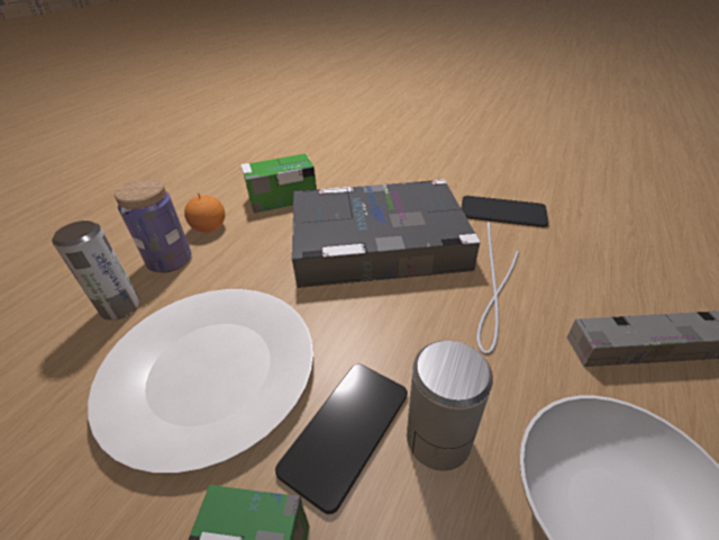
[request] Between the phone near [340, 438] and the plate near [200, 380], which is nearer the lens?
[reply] The phone
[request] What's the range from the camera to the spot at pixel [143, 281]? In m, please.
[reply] 0.610 m
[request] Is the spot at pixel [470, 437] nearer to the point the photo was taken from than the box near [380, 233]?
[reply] Yep
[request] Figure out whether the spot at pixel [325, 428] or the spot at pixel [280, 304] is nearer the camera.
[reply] The spot at pixel [325, 428]
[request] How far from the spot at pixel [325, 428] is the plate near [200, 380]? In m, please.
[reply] 0.164 m
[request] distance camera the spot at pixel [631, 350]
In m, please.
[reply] 0.453 m
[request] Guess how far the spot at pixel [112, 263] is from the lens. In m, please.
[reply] 0.510 m
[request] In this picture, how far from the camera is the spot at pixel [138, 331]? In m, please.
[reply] 0.512 m
